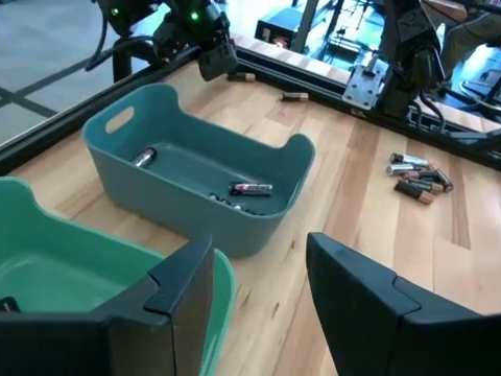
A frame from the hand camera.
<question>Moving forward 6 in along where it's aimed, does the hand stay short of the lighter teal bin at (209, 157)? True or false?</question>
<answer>True</answer>
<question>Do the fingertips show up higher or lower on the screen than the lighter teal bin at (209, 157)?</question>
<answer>Lower</answer>
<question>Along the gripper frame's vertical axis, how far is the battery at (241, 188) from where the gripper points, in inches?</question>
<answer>Down 3 in</answer>
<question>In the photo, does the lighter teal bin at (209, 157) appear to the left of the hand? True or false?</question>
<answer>True</answer>
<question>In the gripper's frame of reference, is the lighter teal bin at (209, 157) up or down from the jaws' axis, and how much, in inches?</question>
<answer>Down 2 in</answer>
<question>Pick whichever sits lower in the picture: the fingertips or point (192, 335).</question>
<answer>Point (192, 335)</answer>
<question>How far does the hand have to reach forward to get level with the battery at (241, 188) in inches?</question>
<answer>About 10 in</answer>
